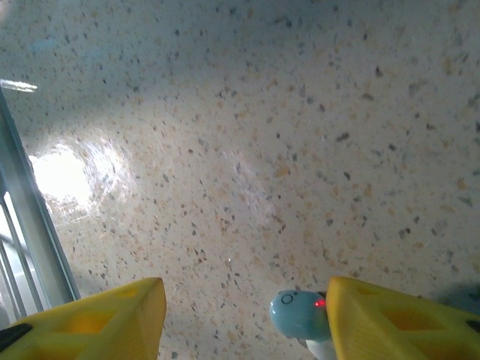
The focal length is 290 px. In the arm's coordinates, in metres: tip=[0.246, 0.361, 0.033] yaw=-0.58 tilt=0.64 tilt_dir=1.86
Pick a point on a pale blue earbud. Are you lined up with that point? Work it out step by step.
Pale blue earbud: pixel (298, 313)
Spot straight below the gripper: (275, 268)
Error right in the picture: about 0.014 m
Error up in the picture: about -0.010 m
Picture right, in the arm's axes = (cos(yaw), sin(yaw)) = (cos(-0.58), sin(-0.58)) = (0.836, -0.548)
Picture up, in the arm's axes = (-sin(yaw), cos(yaw)) = (0.548, 0.836)
Move = error right * picture right + error up * picture up = 0.014 * (0.836, -0.548) + (-0.010) * (0.548, 0.836) = (0.006, -0.016) m
Target = tip + move = (0.246, 0.361) + (0.006, -0.016) = (0.252, 0.345) m
Distance to move = sqrt(0.006^2 + (-0.016)^2) = 0.017 m
Lined up (within 0.02 m)? 0.017 < 0.02, so yes
